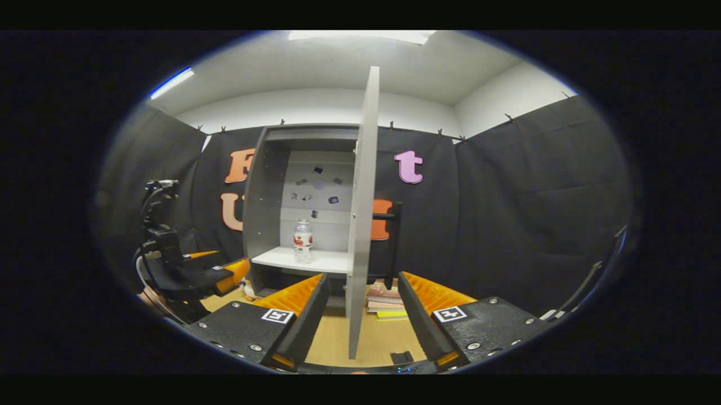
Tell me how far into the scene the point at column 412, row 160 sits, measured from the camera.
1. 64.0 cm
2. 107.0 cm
2
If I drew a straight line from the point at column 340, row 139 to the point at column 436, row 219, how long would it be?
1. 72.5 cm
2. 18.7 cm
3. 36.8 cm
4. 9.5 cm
1
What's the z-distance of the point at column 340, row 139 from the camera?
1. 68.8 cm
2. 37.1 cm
1
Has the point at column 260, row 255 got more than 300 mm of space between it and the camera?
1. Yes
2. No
1
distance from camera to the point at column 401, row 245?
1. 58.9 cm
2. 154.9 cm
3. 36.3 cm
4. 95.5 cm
4
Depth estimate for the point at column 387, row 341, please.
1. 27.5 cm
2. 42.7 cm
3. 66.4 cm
2
